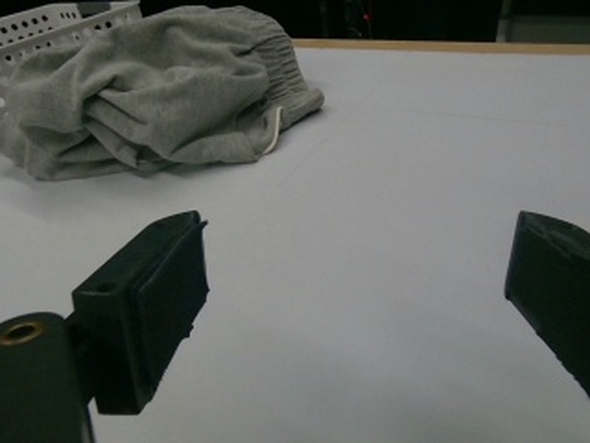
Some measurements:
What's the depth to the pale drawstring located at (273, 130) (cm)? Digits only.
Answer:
32.5
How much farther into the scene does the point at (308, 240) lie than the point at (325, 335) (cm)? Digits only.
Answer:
5.2
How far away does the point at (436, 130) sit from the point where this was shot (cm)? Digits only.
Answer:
30.7
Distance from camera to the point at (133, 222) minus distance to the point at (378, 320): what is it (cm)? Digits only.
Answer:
10.0
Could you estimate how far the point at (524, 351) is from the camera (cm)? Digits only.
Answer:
15.7
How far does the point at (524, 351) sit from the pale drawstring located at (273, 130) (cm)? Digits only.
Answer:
23.8
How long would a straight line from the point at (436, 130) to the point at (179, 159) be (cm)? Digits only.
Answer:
19.8
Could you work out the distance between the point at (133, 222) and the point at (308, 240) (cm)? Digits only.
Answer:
12.8
